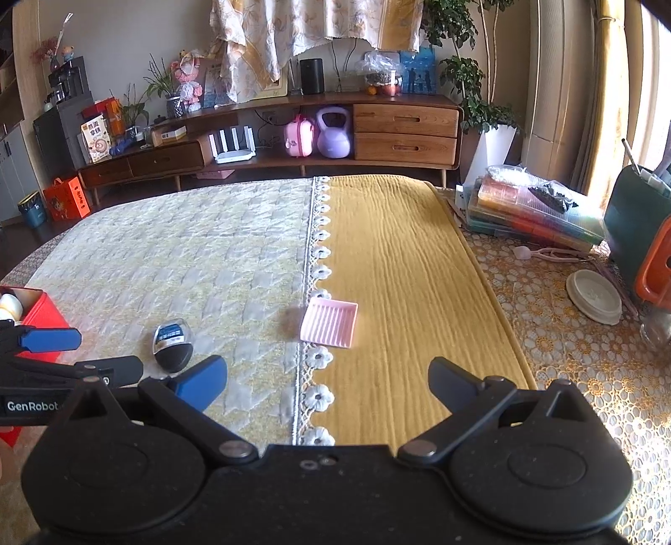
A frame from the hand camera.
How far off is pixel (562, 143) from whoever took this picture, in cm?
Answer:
107.4 cm
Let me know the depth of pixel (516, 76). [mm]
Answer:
1105 mm
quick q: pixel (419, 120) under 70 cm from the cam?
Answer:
no
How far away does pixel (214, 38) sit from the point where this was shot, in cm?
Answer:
122.3 cm
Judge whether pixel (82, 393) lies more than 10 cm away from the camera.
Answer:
no
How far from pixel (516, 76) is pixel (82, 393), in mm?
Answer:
1824 mm
